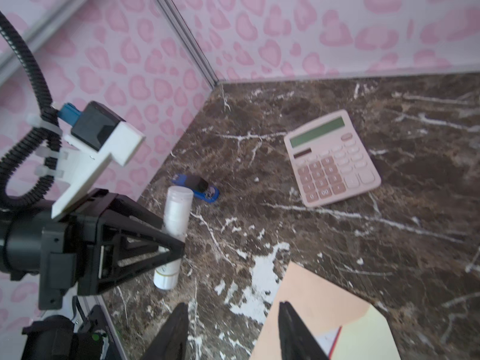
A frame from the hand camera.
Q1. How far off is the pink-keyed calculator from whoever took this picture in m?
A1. 0.345 m

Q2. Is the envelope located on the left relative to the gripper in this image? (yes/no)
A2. No

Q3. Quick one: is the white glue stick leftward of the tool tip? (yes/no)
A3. Yes

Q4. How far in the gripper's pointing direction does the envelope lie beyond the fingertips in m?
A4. 0.083 m

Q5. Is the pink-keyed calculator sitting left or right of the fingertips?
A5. Right

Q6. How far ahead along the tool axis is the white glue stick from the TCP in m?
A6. 0.110 m

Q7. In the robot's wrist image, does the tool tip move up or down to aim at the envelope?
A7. Down

